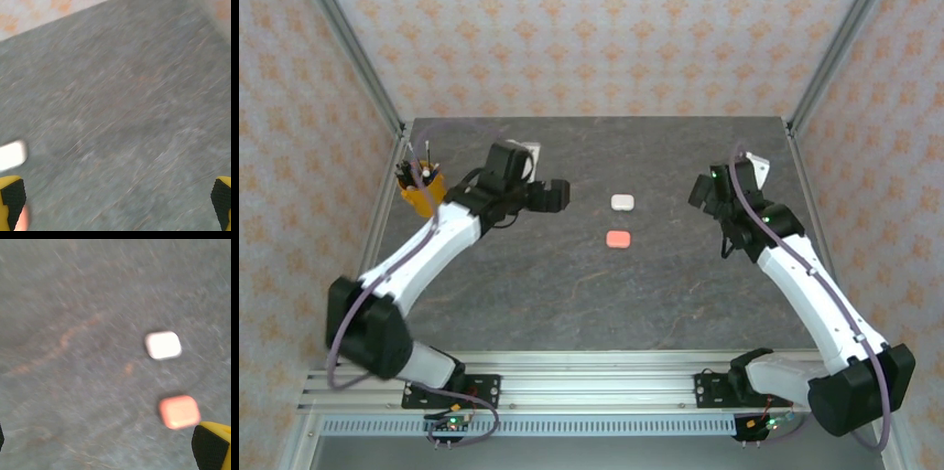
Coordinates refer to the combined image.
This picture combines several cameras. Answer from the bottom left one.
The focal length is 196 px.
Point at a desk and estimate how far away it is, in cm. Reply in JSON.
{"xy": [38, 313], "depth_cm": 31.7}
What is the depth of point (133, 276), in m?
0.38
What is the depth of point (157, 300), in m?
0.37
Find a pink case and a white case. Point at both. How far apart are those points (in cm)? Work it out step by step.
Pink case: pixel (179, 411), depth ≈ 29.0 cm
White case: pixel (163, 345), depth ≈ 32.0 cm
Offset in the image plane ≈ 10.2 cm
Depth offset = 32.0 - 29.0 = 3.0 cm
Straight-line distance = sqrt(offset in the image plane^2 + depth offset^2) = sqrt(10.2^2 + 3.0^2) = 10.6 cm
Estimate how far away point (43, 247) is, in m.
0.36
